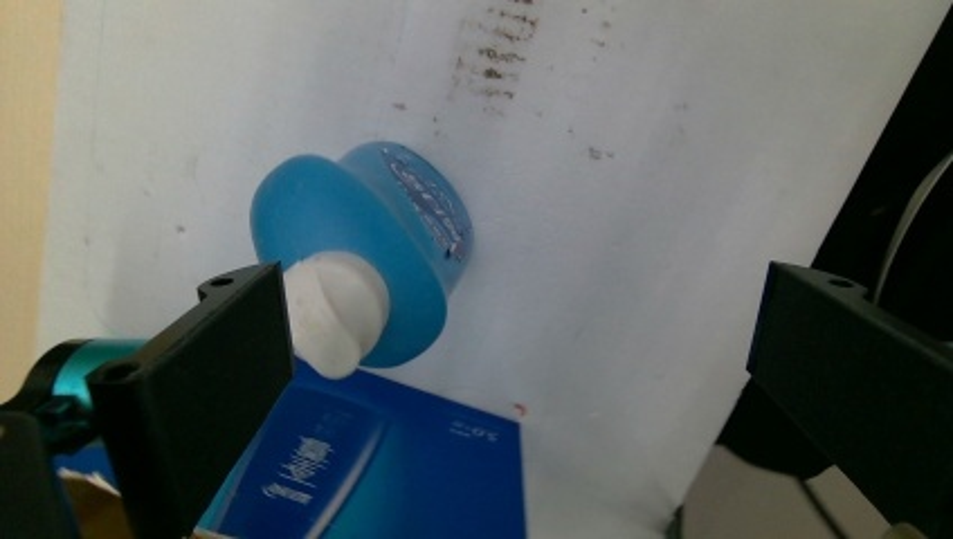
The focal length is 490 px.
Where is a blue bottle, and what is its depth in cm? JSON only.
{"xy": [362, 225], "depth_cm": 16.0}
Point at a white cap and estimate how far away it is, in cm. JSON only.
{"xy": [336, 288], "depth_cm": 13.3}
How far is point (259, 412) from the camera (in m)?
0.086
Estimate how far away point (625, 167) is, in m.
0.309
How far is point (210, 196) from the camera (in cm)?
32.5
